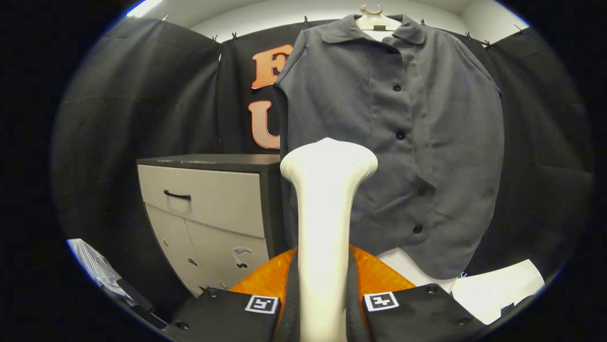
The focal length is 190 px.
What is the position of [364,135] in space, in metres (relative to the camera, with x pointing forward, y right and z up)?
(0.293, 0.100, 0.067)

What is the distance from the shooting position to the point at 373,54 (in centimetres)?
27.4

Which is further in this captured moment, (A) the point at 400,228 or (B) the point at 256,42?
(B) the point at 256,42

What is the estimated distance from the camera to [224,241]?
0.397 m

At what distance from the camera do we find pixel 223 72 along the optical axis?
3.541 ft

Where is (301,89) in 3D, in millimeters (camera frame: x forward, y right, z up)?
(320, -7, 174)

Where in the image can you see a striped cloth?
(93, 264)

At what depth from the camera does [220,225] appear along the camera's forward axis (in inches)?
15.26

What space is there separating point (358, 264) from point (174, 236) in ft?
2.098

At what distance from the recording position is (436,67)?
9.46 inches

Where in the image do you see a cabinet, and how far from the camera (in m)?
(208,210), 0.389 m

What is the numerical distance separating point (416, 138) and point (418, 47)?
9.30 inches

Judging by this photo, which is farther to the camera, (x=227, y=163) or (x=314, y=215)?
(x=227, y=163)

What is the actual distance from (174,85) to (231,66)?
461mm

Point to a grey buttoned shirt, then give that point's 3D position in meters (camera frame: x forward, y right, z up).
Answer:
[403,141], at (0.268, 0.159, 0.056)

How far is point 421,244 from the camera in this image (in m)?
0.259

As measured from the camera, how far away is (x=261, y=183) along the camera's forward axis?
33.4cm

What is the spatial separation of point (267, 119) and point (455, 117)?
0.967 m

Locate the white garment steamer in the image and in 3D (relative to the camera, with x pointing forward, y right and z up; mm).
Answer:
(324, 233), at (116, 13, -47)

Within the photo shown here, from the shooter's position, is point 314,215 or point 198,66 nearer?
point 314,215

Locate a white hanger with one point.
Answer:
[377,19]

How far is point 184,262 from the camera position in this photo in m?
0.513
